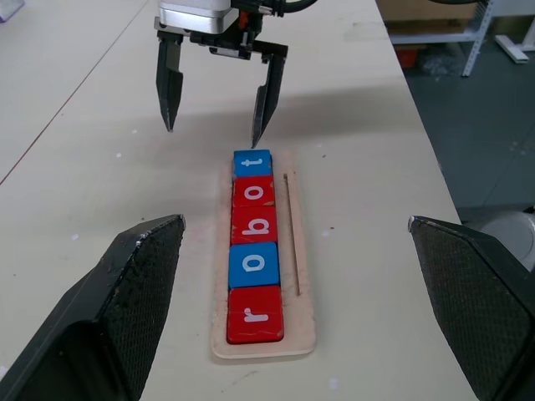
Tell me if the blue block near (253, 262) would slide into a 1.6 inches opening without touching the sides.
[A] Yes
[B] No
[A] Yes
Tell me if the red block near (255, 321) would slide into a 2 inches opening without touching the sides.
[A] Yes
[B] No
[A] Yes
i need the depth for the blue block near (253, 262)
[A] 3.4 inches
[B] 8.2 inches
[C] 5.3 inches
[B] 8.2 inches
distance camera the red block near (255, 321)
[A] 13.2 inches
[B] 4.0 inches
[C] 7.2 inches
[C] 7.2 inches
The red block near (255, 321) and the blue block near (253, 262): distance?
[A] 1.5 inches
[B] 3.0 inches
[A] 1.5 inches
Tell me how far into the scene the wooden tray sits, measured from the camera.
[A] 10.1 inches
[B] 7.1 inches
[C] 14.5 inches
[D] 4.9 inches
[B] 7.1 inches
